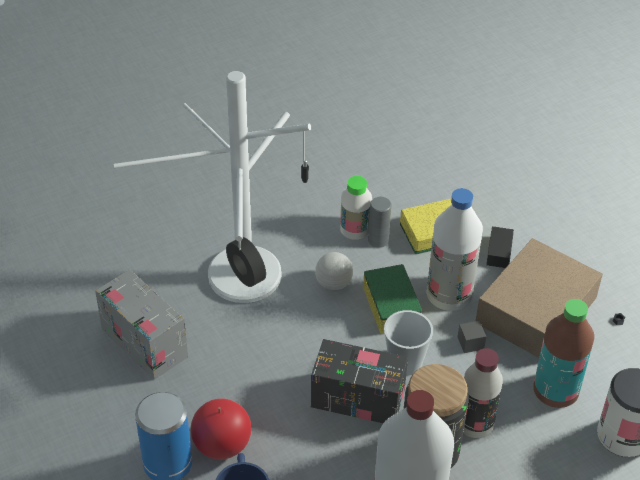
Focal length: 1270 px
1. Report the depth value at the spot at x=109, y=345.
About 184 centimetres
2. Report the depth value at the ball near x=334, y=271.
About 188 centimetres
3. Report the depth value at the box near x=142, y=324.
About 176 centimetres
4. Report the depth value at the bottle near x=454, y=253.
About 181 centimetres
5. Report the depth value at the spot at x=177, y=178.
About 209 centimetres
